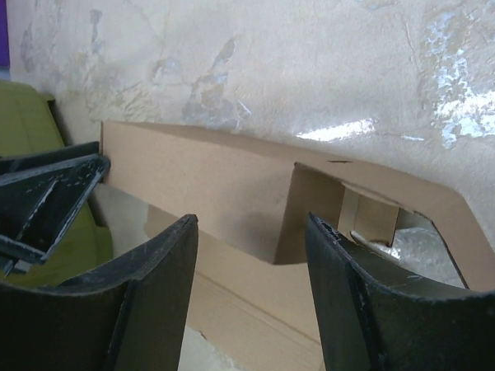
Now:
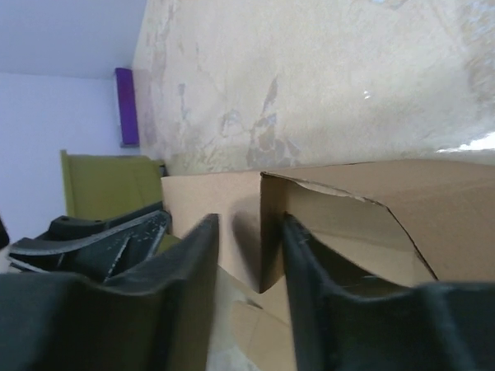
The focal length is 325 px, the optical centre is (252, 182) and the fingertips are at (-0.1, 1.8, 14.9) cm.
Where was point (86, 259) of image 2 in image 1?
out of view
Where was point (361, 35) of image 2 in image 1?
[334, 23]
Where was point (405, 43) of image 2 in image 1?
[373, 42]
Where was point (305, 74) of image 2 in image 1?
[269, 43]
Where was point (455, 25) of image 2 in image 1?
[416, 40]
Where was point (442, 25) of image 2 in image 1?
[407, 37]
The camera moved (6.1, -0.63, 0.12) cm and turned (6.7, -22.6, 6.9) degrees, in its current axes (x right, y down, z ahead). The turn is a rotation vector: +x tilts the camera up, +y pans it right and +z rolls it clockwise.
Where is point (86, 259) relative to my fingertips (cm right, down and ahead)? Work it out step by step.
Match in image 1: out of view, so can't triangulate
Depth ≈ 25.8 cm
Right of the camera ≈ -13.4 cm
Down from the camera ≈ 6.2 cm
From the fingertips = (right, down, depth) - fingertips = (-13.4, 6.2, 25.8) - (-0.1, 1.8, 14.9) = (-13.3, 4.4, 10.9) cm
Between the fingers? no
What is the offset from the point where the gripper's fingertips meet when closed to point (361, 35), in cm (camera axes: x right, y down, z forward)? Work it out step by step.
Match in image 1: (334, 23)
Lens distortion: small
Without the rotation = (334, 23) rotated by (-6.7, 22.6, -6.9) degrees = (462, 26)
Shift in x = 462 - 361 = 101 px
Pixels from centre = 462 - 252 = 210 px
Depth = (focal length · move right - pixels from centre · move ahead) / shift = (325 · 6.1 - 210 · 0.12) / 101 = (1982.5 - 25.2) / 101 = 1957.3 / 101 = 19.4 cm
Right of the camera = (x - centre x) · depth / focal length = (361 - 252) · 19.4 / 325 = 6.5 cm
Down from the camera = (y - centre y) · depth / focal length = (35 - 182) · 19.4 / 325 = -8.8 cm
From the fingertips = (right, down, depth) - fingertips = (6.5, -8.8, 19.4) - (-0.1, 1.8, 14.9) = (6.6, -10.6, 4.5) cm
Between the fingers? no
